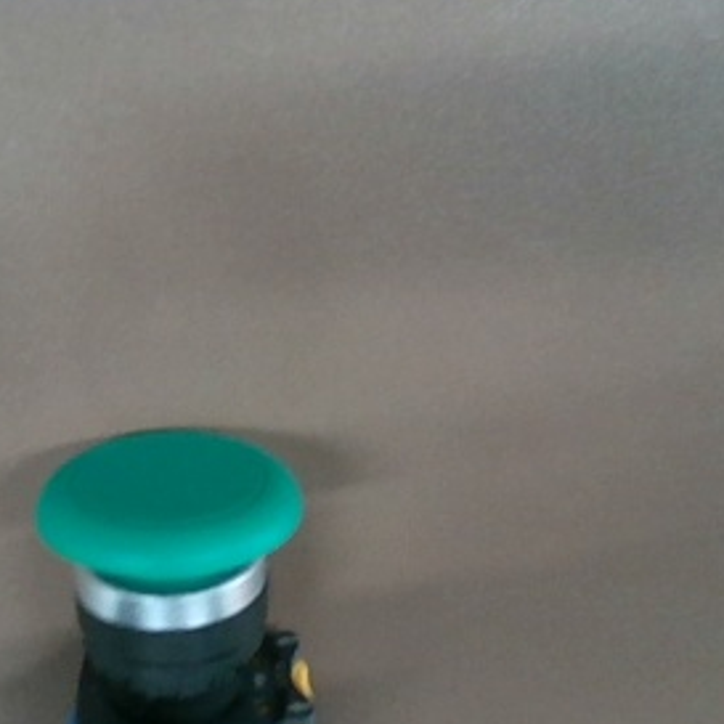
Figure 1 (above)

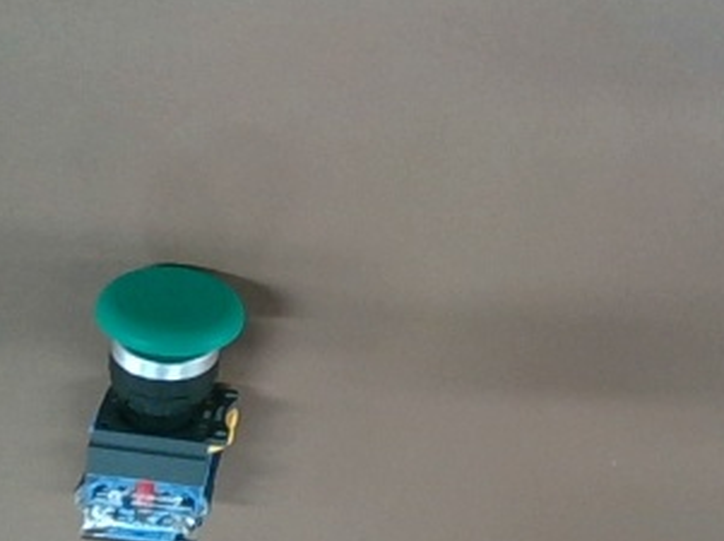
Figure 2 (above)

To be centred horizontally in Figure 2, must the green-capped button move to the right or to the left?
right
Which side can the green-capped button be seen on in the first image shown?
left
